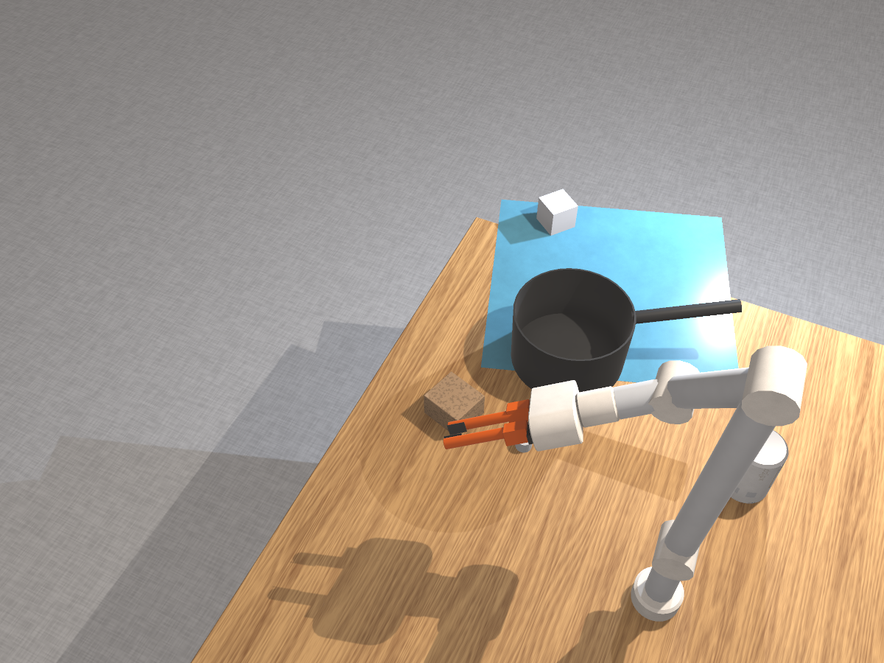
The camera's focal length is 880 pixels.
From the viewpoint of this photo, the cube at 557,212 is 1.7 m away.
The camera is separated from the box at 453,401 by 1.4 m.
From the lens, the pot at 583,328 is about 1.6 m away.
